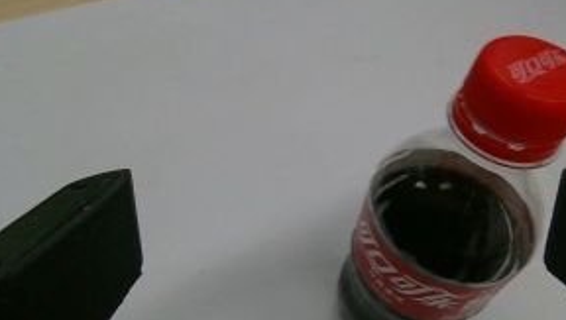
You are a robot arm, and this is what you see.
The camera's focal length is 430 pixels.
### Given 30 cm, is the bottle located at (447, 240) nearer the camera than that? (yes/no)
Yes.

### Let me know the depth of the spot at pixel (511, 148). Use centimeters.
12.8 cm.

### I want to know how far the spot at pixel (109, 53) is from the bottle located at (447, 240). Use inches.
12.5 in.

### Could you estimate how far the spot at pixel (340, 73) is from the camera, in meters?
0.356 m.

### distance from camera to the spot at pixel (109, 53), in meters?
0.363 m.

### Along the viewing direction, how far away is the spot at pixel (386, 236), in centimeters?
15.2 cm.

